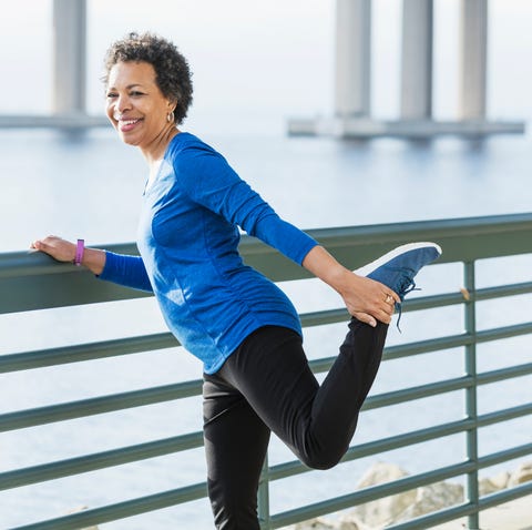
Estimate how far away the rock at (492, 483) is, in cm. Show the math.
Edges: (478, 487), (510, 478)
Real size ≈ 17.6 cm
Size in the image = √((510 - 478)² + (487 - 478)²) = 33 px
Focal length ≈ 1890 px
Distance from the camera = focal length · real size / size in the image = 1890 · 17.6 / 33 = 1008.0 cm
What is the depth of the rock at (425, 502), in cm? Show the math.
Edges: (395, 520), (464, 498)
Real size ≈ 35.5 cm
Size in the image = √((464 - 395)² + (520 - 498)²) = 72 px
Distance from the camera = focal length · real size / size in the image = 1890 · 35.5 / 72 = 931.9 cm
